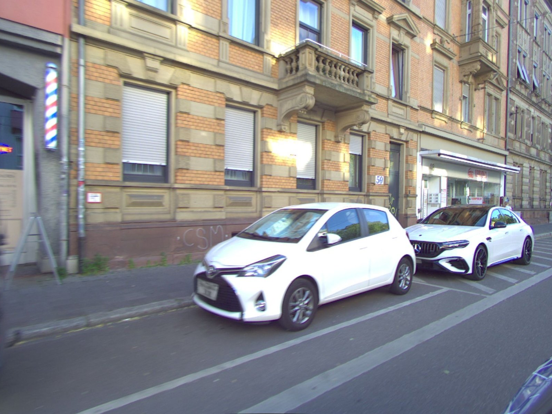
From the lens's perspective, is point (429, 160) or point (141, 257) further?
point (429, 160)

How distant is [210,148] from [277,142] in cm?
215

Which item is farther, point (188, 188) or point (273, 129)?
point (273, 129)

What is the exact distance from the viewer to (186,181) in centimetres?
776

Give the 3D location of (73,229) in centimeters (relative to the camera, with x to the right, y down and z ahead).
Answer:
(-376, 41, 627)

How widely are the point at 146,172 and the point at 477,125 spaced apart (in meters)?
17.6

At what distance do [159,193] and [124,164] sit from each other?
951mm

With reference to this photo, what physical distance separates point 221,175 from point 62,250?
145 inches

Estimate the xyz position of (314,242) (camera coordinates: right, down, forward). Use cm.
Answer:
(49, 43, 438)

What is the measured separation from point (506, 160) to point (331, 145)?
16.2m

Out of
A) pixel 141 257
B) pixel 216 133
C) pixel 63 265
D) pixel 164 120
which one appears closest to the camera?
pixel 63 265

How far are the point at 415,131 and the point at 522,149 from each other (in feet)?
43.5

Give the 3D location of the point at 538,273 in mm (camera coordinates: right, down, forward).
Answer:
(5683, 1374, 7562)

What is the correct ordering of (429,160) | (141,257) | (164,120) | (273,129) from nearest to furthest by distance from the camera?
(141,257) → (164,120) → (273,129) → (429,160)

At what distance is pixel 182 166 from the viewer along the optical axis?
25.1 ft

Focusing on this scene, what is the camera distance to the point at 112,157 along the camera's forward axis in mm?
6669

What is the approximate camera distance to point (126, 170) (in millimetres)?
7466

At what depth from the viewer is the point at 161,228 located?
24.0 feet

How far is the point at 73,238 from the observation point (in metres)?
6.25

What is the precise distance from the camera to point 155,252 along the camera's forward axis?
749 cm

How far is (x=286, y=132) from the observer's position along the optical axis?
31.8ft

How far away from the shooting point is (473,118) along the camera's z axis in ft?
59.1

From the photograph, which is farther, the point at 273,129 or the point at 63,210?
the point at 273,129
